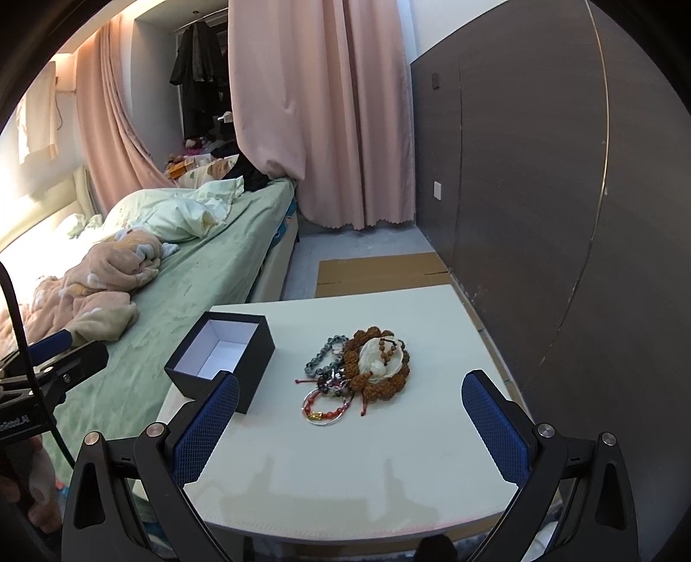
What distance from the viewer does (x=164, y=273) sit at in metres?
0.592

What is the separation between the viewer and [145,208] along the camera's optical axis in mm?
1183

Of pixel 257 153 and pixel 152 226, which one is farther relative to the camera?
pixel 257 153

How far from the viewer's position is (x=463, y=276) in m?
1.124

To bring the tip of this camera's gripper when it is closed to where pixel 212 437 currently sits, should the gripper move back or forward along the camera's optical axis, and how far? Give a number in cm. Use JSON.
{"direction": "back", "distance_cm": 5.2}

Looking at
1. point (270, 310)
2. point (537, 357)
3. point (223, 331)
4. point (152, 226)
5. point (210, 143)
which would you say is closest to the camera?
point (223, 331)

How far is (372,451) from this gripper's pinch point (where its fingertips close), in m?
0.154

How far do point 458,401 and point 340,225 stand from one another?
1610 millimetres

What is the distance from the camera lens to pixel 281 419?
267 mm

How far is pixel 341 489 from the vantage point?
0.653 feet

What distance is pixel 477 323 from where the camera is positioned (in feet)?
3.155

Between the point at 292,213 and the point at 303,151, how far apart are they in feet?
1.362

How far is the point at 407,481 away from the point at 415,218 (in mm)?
1791

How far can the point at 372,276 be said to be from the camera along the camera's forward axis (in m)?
1.311

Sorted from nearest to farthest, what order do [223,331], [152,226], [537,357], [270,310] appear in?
[223,331], [270,310], [537,357], [152,226]

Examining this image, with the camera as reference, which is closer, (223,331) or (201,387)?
(201,387)

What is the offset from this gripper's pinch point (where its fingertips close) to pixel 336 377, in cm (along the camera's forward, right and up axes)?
(17.0, -1.6, -5.6)

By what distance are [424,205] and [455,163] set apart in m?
0.546

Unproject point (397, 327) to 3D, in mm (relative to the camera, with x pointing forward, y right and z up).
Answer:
(372, 69, -42)

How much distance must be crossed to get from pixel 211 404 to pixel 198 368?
0.971 feet

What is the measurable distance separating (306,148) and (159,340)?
1.443 metres

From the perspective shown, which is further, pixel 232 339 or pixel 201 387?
pixel 232 339

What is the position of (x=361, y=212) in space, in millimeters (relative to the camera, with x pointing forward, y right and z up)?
(1652, 78, 546)

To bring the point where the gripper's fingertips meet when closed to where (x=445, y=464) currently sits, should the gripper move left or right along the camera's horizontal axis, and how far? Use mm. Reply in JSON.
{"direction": "right", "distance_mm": 90}

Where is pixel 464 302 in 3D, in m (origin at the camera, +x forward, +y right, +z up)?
(1.078, 0.497, -0.021)

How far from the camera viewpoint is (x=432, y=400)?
268mm

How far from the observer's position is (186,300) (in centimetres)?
48.4
